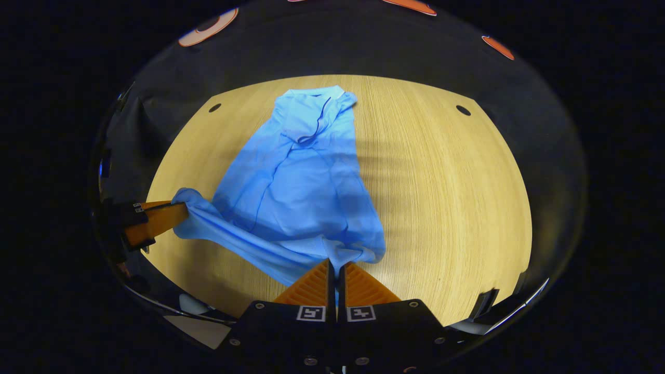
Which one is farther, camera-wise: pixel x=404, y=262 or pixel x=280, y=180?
pixel x=280, y=180
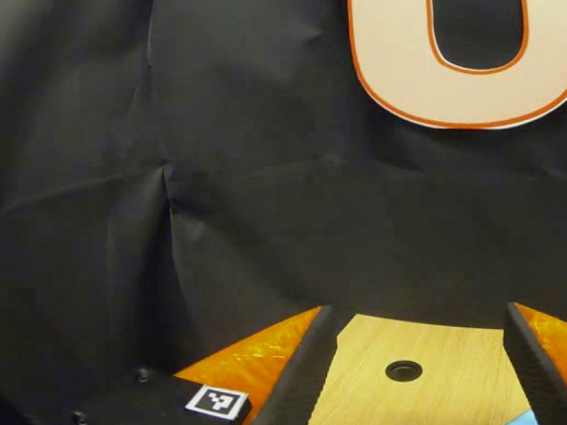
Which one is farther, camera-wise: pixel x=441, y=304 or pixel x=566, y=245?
pixel x=441, y=304
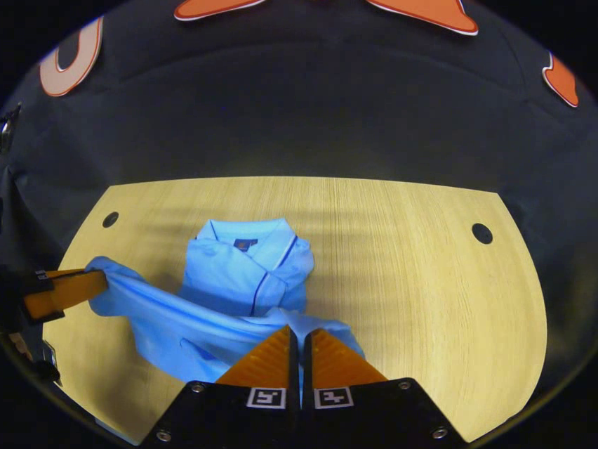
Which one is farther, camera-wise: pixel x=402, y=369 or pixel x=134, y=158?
pixel x=134, y=158
